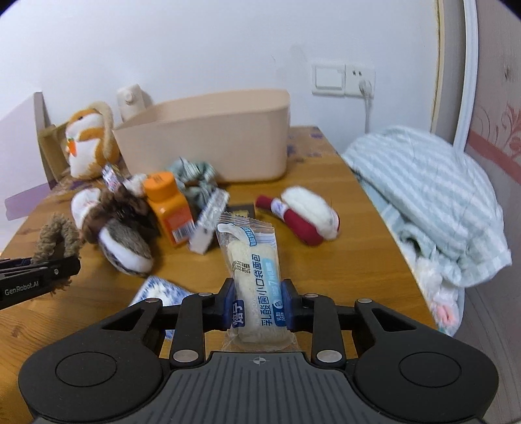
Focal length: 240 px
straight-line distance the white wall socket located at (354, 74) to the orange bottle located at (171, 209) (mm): 555
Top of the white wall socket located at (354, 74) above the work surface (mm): 165
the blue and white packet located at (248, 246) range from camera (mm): 136
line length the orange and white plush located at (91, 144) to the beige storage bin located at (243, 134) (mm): 357
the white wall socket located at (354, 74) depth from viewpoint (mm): 491
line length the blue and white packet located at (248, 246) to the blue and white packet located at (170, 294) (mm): 115
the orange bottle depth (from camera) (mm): 250
